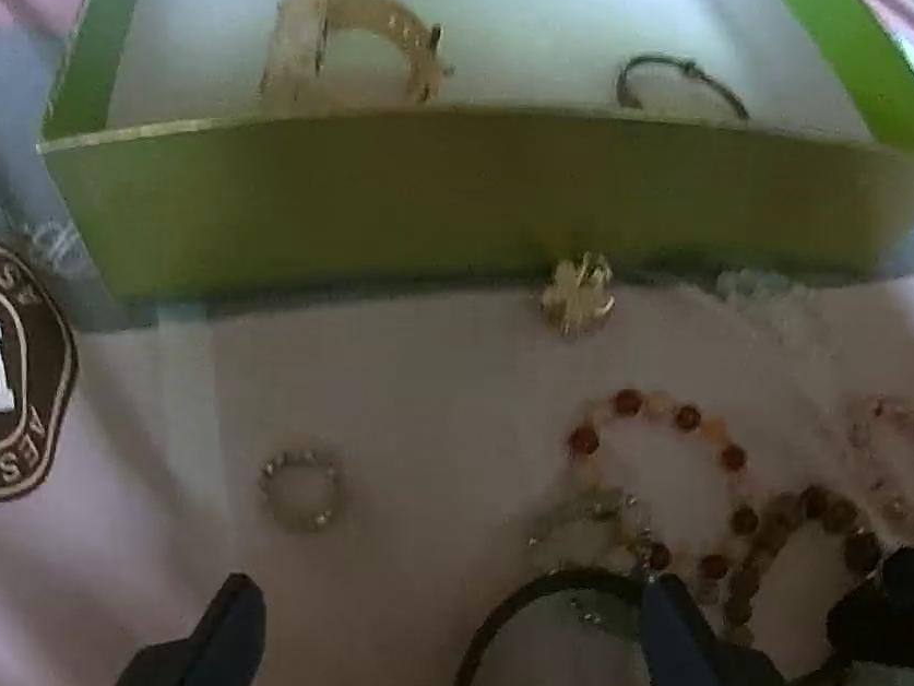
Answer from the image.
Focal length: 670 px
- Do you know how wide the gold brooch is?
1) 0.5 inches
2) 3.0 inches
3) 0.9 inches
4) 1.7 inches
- 3
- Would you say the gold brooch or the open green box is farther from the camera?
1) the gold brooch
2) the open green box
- 1
